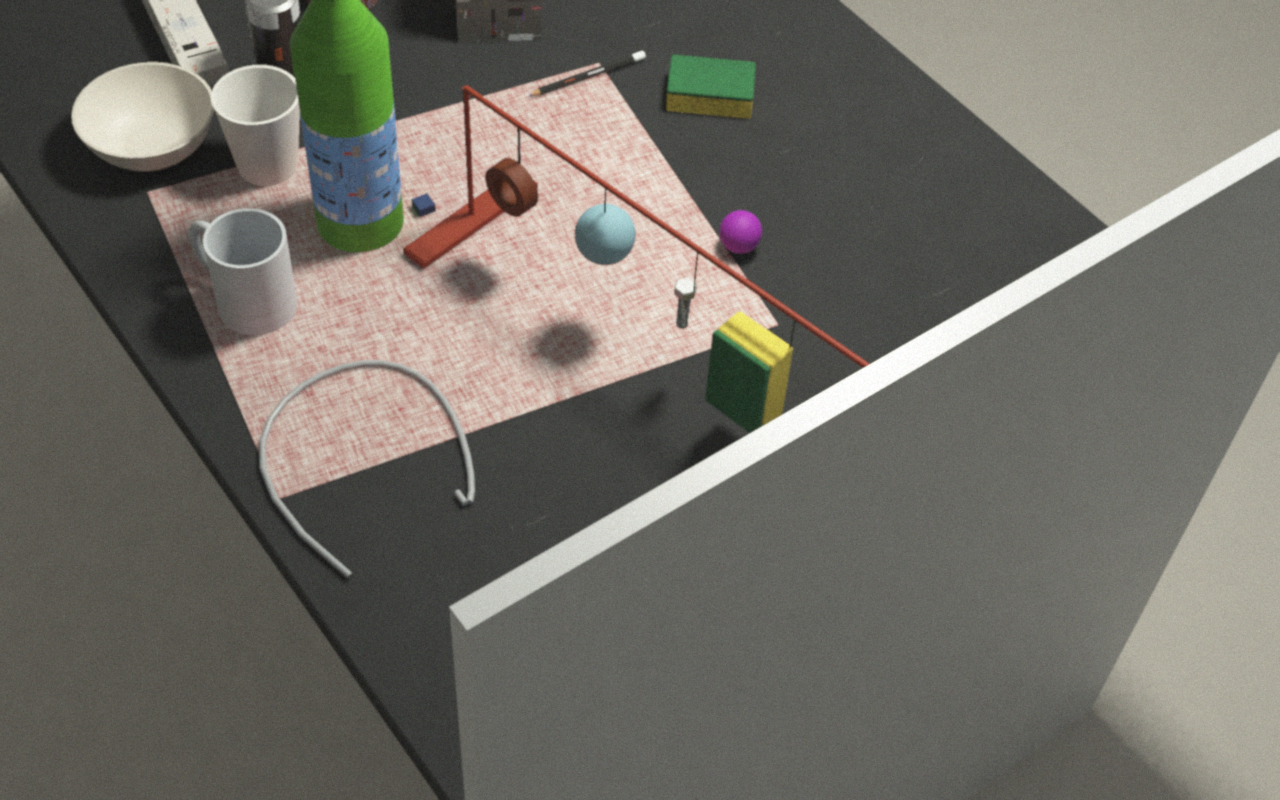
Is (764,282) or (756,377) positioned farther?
(764,282)

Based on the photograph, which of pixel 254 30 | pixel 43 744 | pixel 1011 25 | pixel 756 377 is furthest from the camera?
pixel 1011 25

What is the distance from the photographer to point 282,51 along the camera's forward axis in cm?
178.5

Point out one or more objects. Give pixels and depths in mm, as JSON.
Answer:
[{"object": "sponge", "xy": [710, 86], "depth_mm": 1853}]

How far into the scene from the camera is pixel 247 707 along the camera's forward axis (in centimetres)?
221.3

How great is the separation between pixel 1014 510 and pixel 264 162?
81.4 cm

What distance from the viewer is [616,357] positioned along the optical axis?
5.425 ft

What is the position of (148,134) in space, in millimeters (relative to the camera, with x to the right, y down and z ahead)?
(-514, -278, 1808)

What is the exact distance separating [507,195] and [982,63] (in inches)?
63.90

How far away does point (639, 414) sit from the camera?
1614mm

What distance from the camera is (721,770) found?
151.3 cm

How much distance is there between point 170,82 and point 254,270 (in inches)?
13.65

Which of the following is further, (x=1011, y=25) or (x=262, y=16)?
(x=1011, y=25)

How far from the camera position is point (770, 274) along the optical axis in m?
1.731

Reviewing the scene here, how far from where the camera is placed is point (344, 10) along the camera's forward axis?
4.985 feet

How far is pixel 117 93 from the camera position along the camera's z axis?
1807 millimetres

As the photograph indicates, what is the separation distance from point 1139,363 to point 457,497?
0.602 m

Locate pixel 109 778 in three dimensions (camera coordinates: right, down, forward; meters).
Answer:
(-0.658, 0.470, 2.144)
